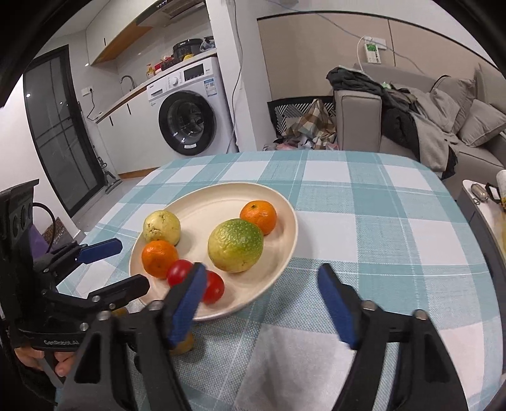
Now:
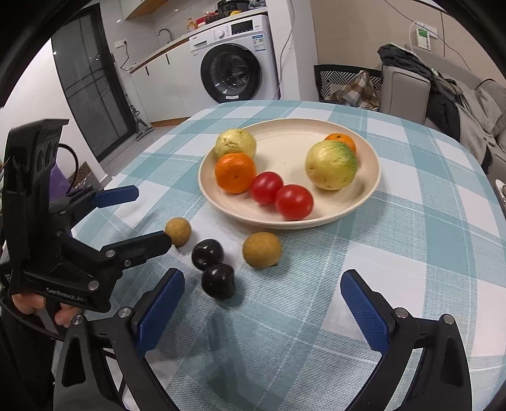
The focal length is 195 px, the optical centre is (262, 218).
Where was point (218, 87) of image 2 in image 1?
[176, 136]
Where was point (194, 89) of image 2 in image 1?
[155, 140]
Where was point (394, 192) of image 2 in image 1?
[323, 254]
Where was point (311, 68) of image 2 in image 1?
[265, 105]
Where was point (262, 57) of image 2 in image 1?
[214, 102]
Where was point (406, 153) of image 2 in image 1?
[346, 196]
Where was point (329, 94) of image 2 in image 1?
[285, 129]
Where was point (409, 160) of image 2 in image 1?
[349, 205]
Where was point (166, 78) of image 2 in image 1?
[129, 128]
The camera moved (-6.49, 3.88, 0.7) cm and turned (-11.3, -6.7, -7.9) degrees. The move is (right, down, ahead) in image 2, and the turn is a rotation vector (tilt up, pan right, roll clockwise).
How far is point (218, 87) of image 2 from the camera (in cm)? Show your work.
Match in image 1: (176, 136)
Lens distortion: too large to triangulate
Depth by eye ≈ 111.7 cm
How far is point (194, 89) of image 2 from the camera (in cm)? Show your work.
Match in image 1: (155, 140)
Lens distortion: too large to triangulate
Depth by eye ≈ 131.0 cm
